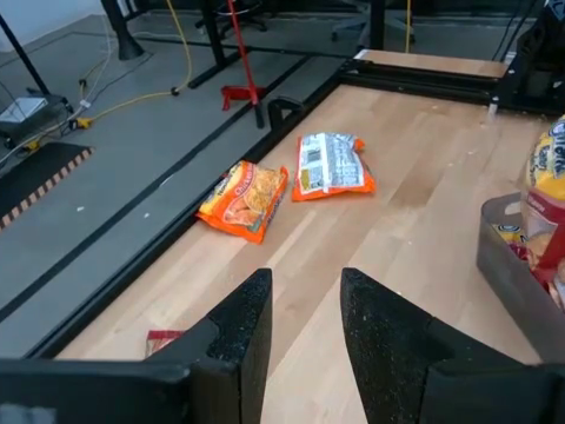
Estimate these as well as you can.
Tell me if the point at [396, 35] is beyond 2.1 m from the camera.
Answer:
yes
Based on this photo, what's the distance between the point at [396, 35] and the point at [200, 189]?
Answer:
~1.84 m
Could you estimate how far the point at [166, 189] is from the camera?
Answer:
~2.06 m
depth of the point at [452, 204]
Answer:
~0.54 m
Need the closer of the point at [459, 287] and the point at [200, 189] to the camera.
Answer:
the point at [459, 287]
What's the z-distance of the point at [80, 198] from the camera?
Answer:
~2.12 m
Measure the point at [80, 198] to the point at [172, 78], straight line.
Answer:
~1.39 m
